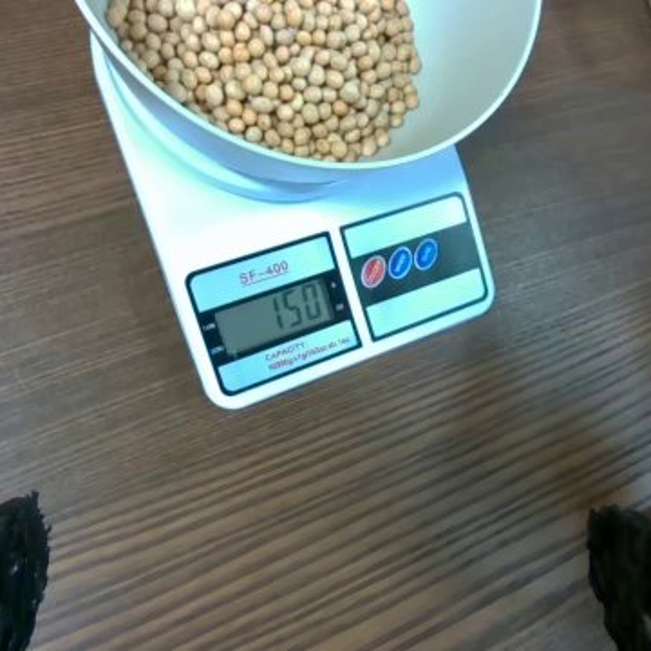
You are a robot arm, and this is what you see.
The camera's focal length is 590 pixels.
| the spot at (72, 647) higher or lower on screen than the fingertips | lower |
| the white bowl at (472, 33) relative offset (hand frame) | right by 0.056 m; up by 0.075 m; forward by 0.190 m |
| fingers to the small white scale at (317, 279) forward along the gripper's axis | 0.175 m |
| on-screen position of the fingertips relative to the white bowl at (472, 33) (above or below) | below |
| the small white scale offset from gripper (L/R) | left by 0.007 m |
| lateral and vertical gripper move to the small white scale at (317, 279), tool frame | left by 0.007 m; down by 0.025 m |
